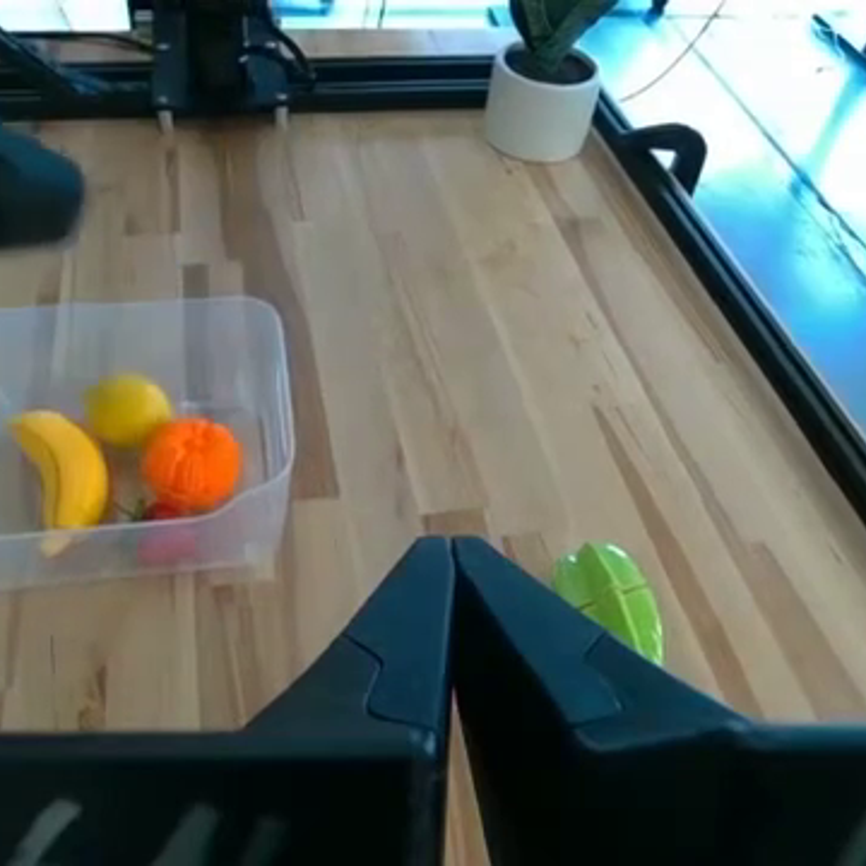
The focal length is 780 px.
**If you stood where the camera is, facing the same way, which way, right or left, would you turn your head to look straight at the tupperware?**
left

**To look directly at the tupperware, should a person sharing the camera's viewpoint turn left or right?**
left

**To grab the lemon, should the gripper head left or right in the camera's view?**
left

